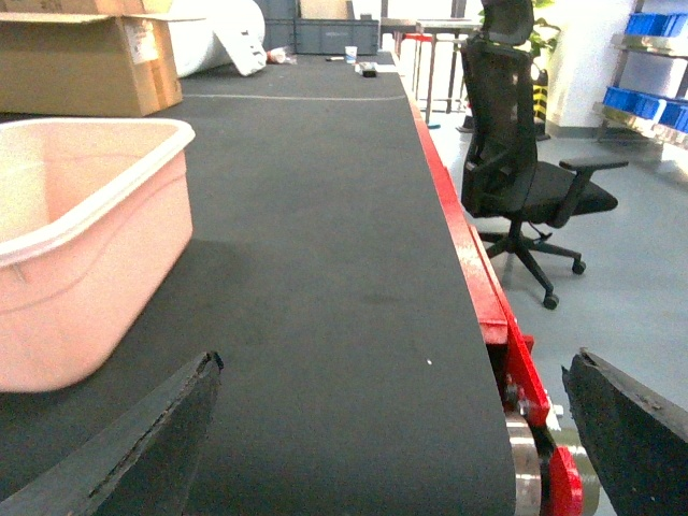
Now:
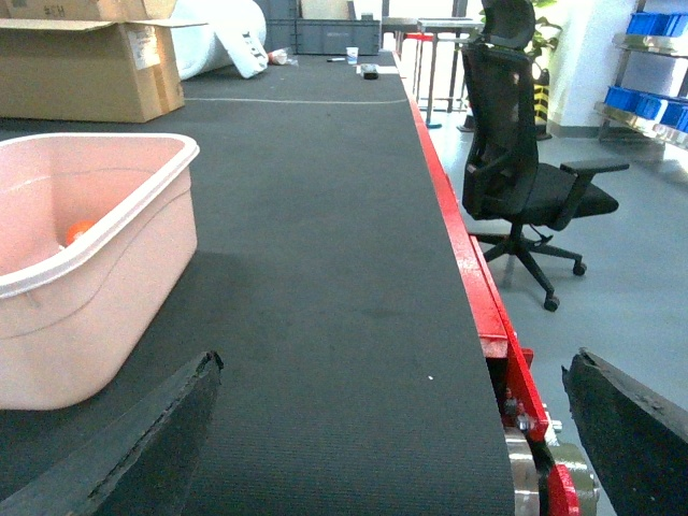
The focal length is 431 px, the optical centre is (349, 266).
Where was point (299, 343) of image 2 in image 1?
[295, 328]
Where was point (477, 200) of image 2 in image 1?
[476, 198]
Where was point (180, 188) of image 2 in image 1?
[174, 172]
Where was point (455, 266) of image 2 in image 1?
[454, 254]
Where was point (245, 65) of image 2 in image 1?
[244, 62]
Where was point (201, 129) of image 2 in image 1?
[199, 124]
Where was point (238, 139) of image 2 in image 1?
[235, 133]
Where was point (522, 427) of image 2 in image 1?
[523, 412]
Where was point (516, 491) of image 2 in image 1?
[517, 476]
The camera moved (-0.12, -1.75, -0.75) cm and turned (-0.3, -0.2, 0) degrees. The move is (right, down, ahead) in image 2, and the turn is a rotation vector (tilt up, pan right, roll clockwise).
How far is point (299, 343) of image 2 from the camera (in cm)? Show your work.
Same point in image 1: (295, 328)
Lens distortion: small
Corrected for the turn = (295, 328) rotated by (0.3, 0.2, 0) degrees = (297, 326)
Disparity in y = 326 - 343 = -17 px
Pixels from centre = 326 - 266 = 60 px
Depth = (focal length · move down - pixels from centre · move ahead) / disparity = (431 · (-1.75) - 60 · (-0.75)) / (-17) = (-754.25 - (-45)) / (-17) = -709.25 / (-17) = 41.7 cm
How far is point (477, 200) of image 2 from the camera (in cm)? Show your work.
Same point in image 1: (476, 198)
Lens distortion: small
Corrected for the turn = (476, 198) rotated by (0.3, 0.2, 0) degrees = (478, 196)
Disparity in y = 196 - 200 = -4 px, too small to triangulate
Depth by eye ≈ 173.0 cm
